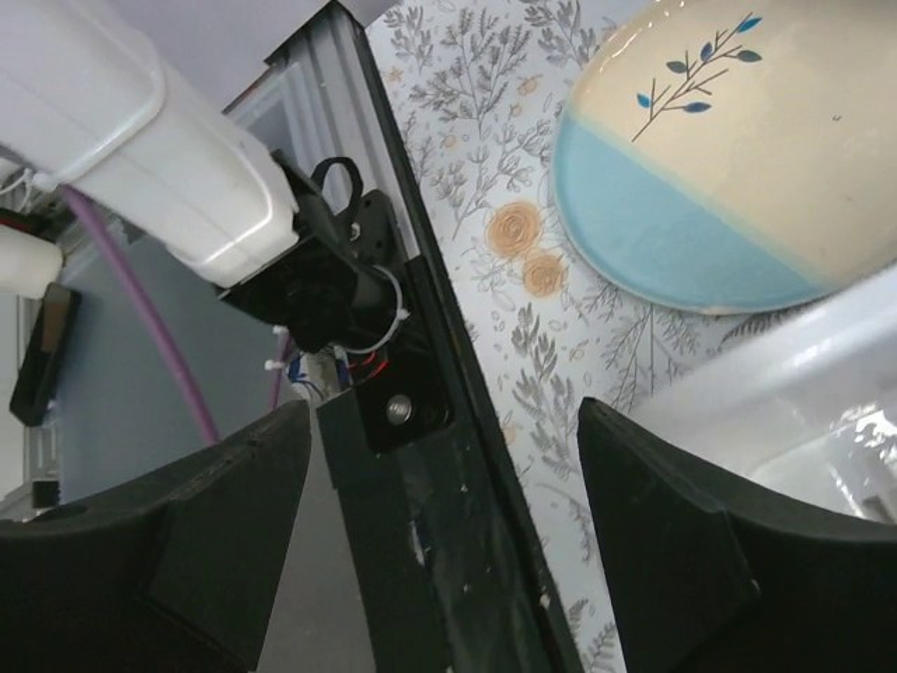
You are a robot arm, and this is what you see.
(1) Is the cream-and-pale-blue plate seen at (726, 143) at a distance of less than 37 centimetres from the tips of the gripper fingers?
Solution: Yes
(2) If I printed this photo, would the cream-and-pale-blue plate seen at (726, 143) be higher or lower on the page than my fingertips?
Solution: Higher
